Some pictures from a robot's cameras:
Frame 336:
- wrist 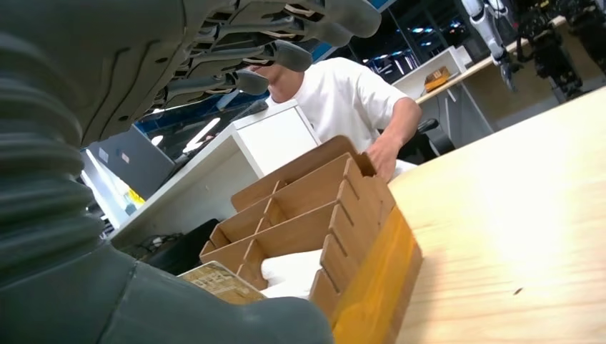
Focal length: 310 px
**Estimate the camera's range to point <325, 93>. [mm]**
864 mm

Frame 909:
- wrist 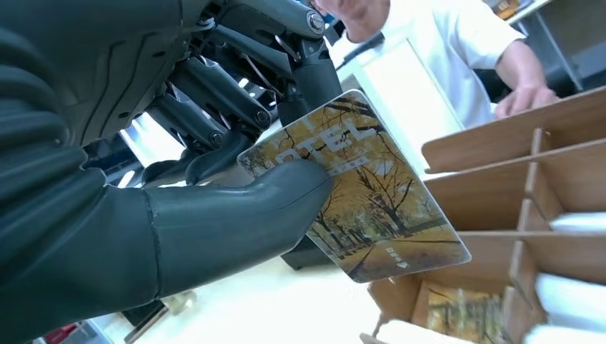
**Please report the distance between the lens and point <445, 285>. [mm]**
240 mm

